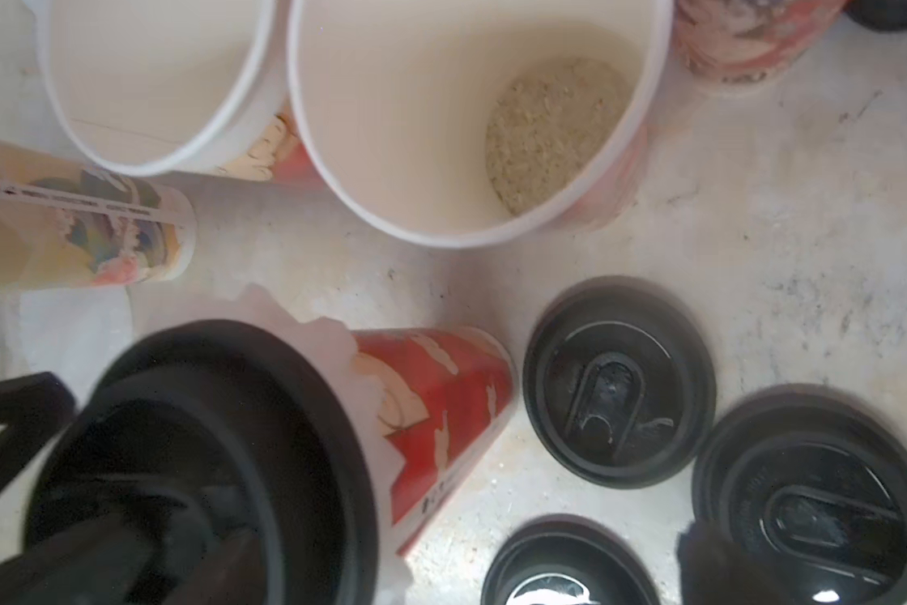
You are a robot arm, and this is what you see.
Turn this photo upside down. Is the lid at 812,488 then to the right or left of the gripper?
Left
Would an arrow drawn from the gripper pointing toward the lid at 812,488 aim to the left or right?
Right
